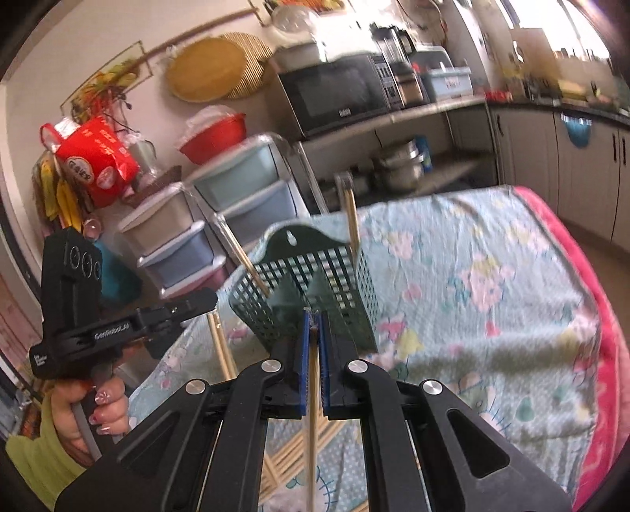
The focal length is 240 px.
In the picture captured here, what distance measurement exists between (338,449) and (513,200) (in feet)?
1.902

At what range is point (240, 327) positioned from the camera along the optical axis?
0.428 m

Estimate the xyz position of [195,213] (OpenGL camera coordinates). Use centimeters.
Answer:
(-43.9, 17.1, -82.5)

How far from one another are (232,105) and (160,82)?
413 mm

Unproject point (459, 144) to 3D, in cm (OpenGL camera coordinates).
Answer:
(99.6, 77.7, -128.9)

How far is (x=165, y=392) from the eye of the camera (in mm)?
337

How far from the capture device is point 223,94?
0.854 metres

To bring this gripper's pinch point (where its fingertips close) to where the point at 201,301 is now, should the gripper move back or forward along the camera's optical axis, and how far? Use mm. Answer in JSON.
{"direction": "forward", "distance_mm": 41}

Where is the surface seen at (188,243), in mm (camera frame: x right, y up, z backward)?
(-456, 56, -808)

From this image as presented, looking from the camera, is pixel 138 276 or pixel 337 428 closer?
pixel 337 428

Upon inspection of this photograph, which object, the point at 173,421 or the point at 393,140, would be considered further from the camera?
the point at 393,140

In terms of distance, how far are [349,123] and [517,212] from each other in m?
0.648

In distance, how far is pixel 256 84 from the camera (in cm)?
88.8

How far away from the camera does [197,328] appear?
0.478m

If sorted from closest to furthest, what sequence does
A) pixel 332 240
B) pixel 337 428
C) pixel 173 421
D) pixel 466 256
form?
1. pixel 173 421
2. pixel 337 428
3. pixel 332 240
4. pixel 466 256

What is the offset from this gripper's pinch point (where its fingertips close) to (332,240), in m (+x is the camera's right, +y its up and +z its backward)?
(0.023, 0.059, -0.166)

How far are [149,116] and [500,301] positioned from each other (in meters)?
1.375

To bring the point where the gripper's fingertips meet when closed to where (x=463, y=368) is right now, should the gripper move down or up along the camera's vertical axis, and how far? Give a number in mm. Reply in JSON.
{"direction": "down", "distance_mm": 80}

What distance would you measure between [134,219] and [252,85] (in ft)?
2.551

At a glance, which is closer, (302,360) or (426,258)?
(302,360)

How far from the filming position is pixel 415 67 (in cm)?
81.4

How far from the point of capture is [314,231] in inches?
11.66

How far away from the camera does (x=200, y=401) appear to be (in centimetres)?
5.9

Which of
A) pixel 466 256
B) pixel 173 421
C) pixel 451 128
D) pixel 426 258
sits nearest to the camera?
pixel 173 421

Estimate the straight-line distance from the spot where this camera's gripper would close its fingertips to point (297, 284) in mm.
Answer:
219

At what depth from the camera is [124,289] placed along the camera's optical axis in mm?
962

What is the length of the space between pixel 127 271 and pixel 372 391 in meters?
1.360
